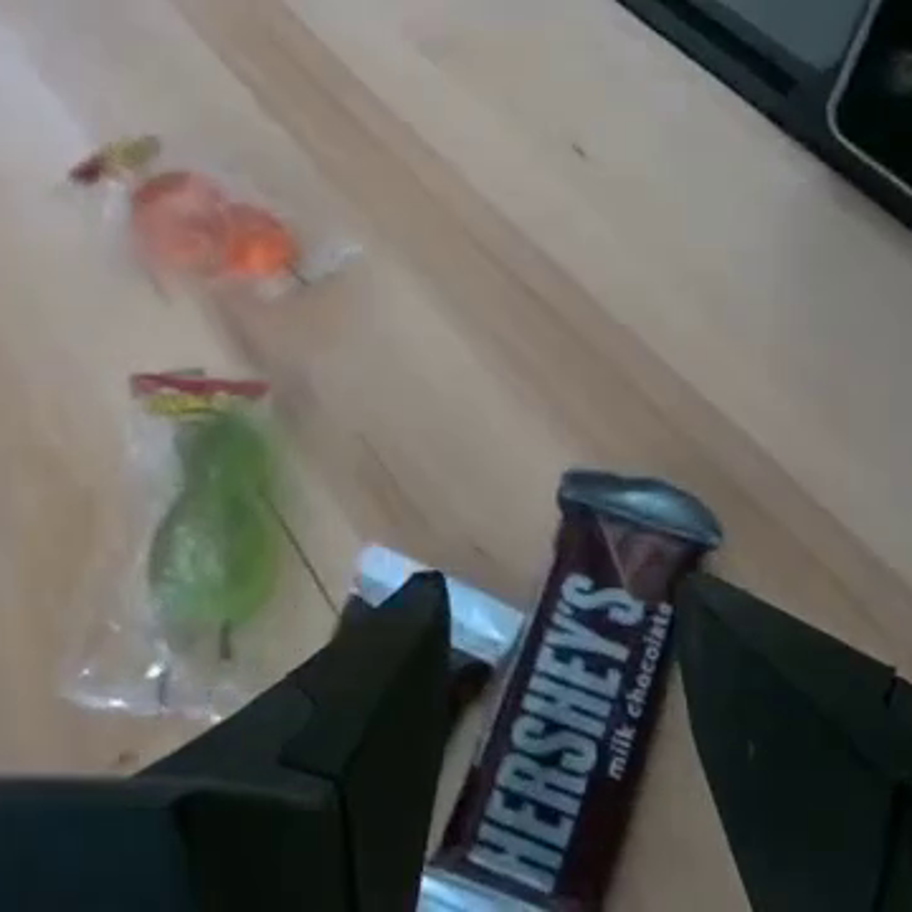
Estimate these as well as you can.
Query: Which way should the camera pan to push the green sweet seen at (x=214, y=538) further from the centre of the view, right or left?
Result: right
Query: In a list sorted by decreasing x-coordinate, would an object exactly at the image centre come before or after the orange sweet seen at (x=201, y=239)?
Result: before
